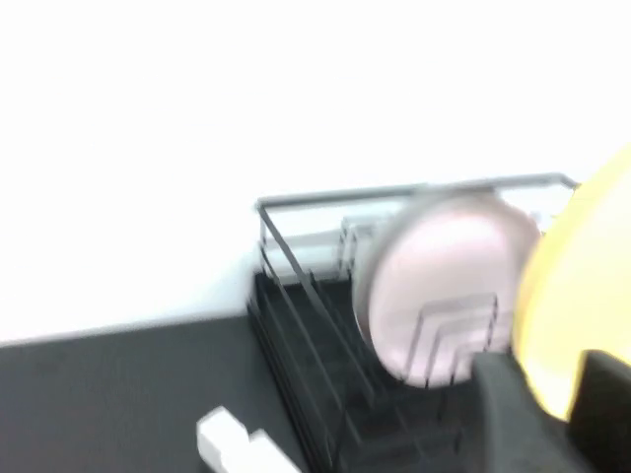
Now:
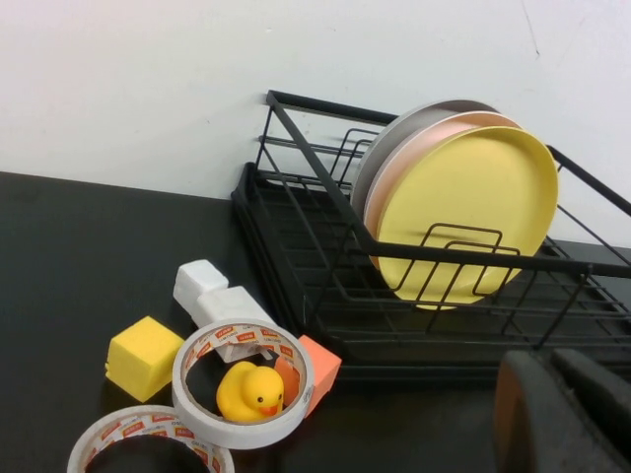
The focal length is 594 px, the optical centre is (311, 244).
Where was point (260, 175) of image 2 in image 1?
[269, 281]
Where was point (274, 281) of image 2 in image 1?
[297, 410]
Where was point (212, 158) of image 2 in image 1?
[218, 277]
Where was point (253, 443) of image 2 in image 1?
out of view
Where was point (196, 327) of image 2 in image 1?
out of view
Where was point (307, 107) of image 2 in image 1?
[299, 208]
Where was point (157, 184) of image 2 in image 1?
[170, 314]
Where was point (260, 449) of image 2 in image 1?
out of view
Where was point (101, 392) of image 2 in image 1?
out of view
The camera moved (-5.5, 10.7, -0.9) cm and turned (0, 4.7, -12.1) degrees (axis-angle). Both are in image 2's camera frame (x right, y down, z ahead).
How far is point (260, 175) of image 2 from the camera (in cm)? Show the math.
Same point in image 1: (269, 281)
Lens distortion: small
With the camera's turn undone = (269, 281) rotated by (0, -4.7, 12.1) degrees = (213, 266)
Disparity in y = 266 - 175 = 91 px
Pixels from centre = 266 - 244 = 22 px
Depth = (focal length × move down - pixels from centre × move ahead) / disparity = (594 × 10.7 - 22 × (-0.9)) / 91 = (6355.8 - (-19.8)) / 91 = 6375.6 / 91 = 70.1 cm
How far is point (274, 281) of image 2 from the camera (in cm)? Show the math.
Same point in image 1: (297, 410)
Lens distortion: small
With the camera's turn undone = (297, 410) rotated by (0, -4.7, 12.1) degrees = (214, 399)
Disparity in y = 399 - 281 = 118 px
Pixels from centre = 399 - 244 = 155 px
Depth = (focal length × move down - pixels from centre × move ahead) / disparity = (594 × 10.7 - 155 × (-0.9)) / 118 = (6355.8 - (-139.5)) / 118 = 6495.3 / 118 = 55.0 cm
